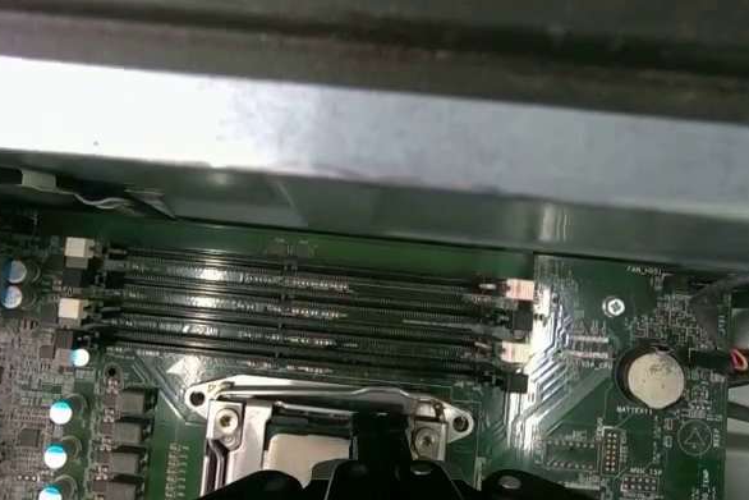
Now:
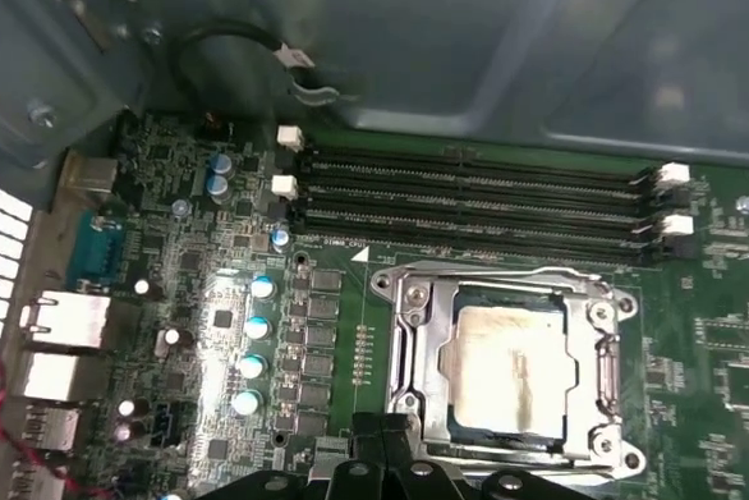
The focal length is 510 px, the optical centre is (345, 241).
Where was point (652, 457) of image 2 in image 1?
out of view
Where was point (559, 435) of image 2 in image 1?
out of view
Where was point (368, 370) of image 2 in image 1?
[181, 491]
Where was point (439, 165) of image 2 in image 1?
[263, 265]
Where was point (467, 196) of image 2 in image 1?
[291, 303]
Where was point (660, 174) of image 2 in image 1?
[504, 288]
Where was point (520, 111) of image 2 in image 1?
[339, 222]
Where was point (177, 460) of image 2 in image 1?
out of view
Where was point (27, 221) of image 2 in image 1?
out of view
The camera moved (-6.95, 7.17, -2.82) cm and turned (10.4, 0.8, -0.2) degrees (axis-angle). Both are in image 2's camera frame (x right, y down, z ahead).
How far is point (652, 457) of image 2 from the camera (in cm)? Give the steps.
In image 1: out of view, so can't triangulate
Estimated depth ≈ 18.1 cm
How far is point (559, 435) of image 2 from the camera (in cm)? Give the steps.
In image 1: out of view, so can't triangulate
Estimated depth ≈ 17.6 cm
